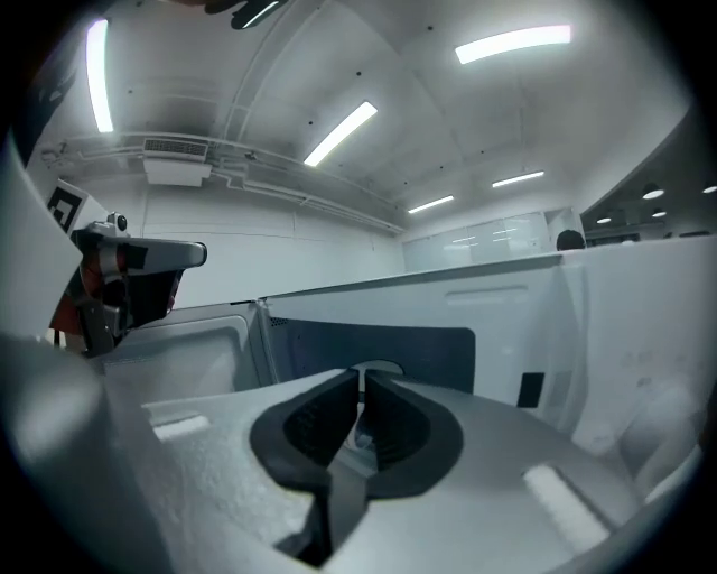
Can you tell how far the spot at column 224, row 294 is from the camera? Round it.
241 cm.
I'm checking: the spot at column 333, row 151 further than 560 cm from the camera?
No.
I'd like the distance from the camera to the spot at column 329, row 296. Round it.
16 cm.
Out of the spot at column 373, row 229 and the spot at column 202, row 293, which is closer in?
The spot at column 202, row 293.
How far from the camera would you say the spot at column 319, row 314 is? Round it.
18 cm.
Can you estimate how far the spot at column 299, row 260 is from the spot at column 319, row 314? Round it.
356 cm.
